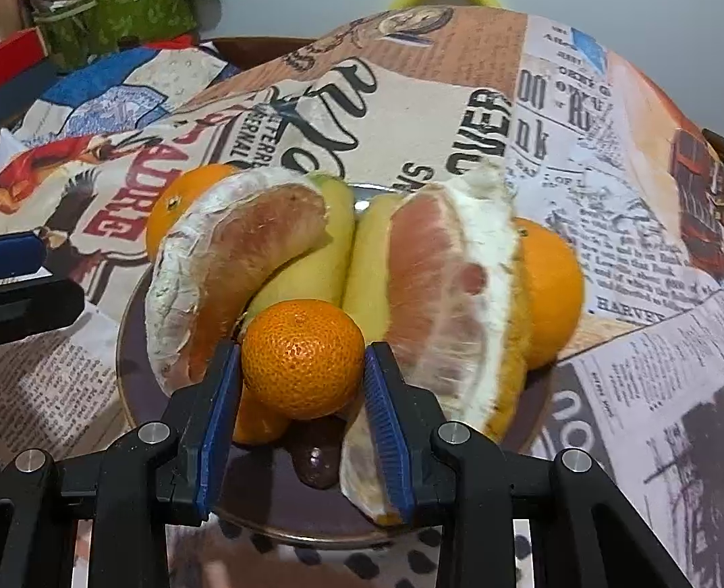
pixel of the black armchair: no black armchair in this image
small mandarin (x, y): 303,359
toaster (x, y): not visible
